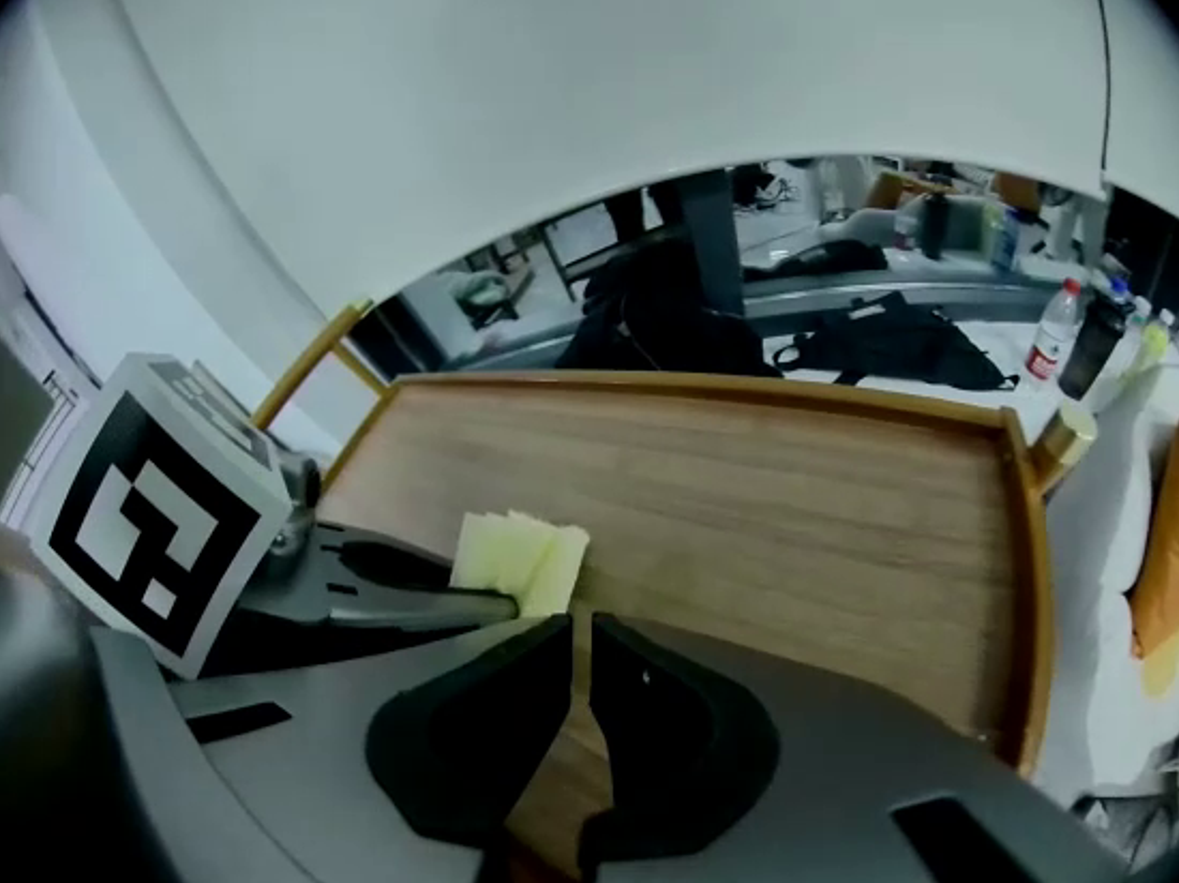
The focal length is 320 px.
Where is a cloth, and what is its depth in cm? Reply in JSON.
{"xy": [519, 558], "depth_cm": 16.5}
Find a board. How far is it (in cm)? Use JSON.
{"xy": [802, 517], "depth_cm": 14.0}
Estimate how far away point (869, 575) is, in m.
0.11
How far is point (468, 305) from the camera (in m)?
1.31
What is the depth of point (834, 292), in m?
0.55
